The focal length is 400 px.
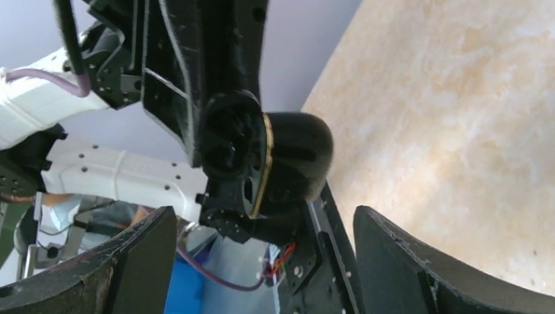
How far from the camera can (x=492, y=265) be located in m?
0.283

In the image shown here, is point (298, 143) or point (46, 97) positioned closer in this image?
point (298, 143)

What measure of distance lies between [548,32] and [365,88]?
260 mm

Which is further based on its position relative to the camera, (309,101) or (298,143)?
(309,101)

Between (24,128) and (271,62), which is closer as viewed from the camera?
(24,128)

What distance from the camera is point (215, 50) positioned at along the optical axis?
22.4 cm

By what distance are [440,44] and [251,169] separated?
0.355m

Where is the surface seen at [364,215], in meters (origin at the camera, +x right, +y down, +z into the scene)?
(0.030, 0.020, 0.138)

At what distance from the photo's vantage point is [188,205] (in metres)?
0.503

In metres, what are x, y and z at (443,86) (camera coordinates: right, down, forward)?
(0.166, -0.071, 0.403)

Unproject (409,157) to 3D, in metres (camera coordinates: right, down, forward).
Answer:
(0.135, 0.001, 0.414)

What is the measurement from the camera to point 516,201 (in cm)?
28.4

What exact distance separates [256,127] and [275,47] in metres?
0.641

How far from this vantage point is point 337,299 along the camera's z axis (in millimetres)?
436

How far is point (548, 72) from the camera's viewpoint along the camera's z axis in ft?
0.974

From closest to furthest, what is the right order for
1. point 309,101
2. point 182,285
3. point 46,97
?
point 46,97, point 309,101, point 182,285

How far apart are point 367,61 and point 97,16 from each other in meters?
0.388

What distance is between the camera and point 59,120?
1.338ft

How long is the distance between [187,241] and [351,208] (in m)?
0.601

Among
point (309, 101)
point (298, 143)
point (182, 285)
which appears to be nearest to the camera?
point (298, 143)

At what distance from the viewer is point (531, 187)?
0.910 ft

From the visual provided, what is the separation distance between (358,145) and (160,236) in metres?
0.418

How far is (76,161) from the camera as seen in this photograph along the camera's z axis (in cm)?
48.6
